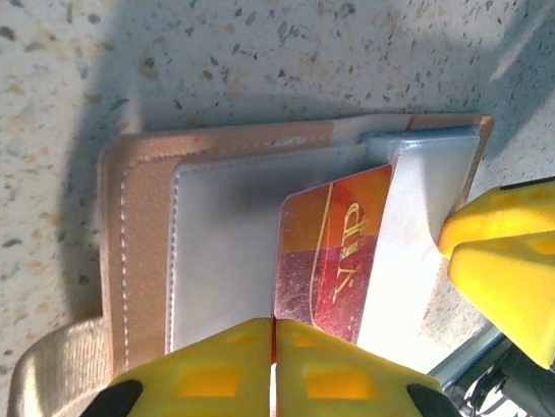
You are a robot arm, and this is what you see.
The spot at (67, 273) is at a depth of 8.2 centimetres.
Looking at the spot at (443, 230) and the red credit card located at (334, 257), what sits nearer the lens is the red credit card located at (334, 257).
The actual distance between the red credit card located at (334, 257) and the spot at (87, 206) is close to 6.3 centimetres.
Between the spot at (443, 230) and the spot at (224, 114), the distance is 11.1 centimetres.
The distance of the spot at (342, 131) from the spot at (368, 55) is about 2.2 centimetres.
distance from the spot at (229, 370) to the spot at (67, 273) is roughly 4.0 centimetres
